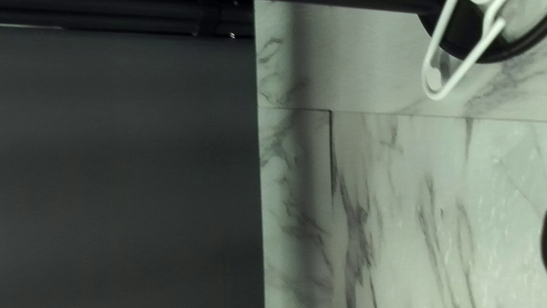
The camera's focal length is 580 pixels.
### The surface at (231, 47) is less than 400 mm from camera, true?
Nope

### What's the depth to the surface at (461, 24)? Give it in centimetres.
Around 37.9 cm

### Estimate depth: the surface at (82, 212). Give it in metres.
Around 0.725 m

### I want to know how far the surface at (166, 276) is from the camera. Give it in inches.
Around 29.9 in

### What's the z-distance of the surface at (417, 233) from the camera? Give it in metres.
Around 0.439 m

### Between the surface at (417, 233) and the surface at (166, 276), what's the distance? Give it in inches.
Around 16.2 in

